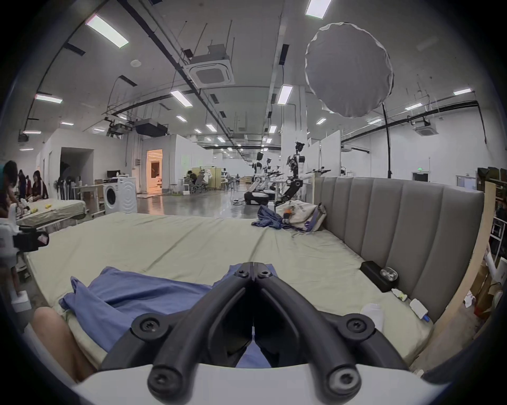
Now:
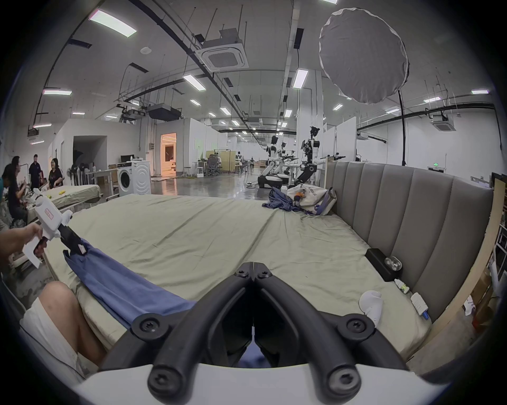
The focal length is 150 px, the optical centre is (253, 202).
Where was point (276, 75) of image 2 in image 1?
[260, 92]
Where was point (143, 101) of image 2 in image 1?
[130, 115]
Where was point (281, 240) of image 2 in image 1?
[275, 261]
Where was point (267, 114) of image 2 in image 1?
[252, 130]
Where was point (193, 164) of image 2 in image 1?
[179, 181]
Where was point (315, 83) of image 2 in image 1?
[299, 98]
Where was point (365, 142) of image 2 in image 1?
[348, 154]
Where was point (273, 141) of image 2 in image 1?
[259, 158]
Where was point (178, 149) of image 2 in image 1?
[164, 166]
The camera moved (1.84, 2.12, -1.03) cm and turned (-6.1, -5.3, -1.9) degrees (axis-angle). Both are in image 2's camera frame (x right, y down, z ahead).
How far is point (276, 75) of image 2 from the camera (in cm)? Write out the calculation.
Match in image 1: (260, 92)
Lens distortion: too large to triangulate
Depth by eye ≈ 495.8 cm
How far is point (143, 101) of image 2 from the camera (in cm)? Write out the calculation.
Match in image 1: (130, 115)
Lens distortion: too large to triangulate
Depth by eye ≈ 500.9 cm
